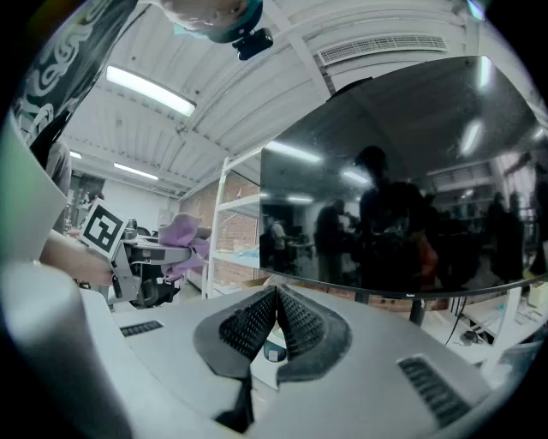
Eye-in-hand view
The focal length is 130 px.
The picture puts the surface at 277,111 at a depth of 1.4 meters.
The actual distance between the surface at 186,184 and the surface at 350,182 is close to 4.0 meters.
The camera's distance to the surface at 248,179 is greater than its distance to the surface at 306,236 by 1.0 meters.
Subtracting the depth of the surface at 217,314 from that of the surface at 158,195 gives 3.3 meters.
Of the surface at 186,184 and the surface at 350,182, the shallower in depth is the surface at 350,182.
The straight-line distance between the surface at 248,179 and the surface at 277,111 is 1.1 meters.
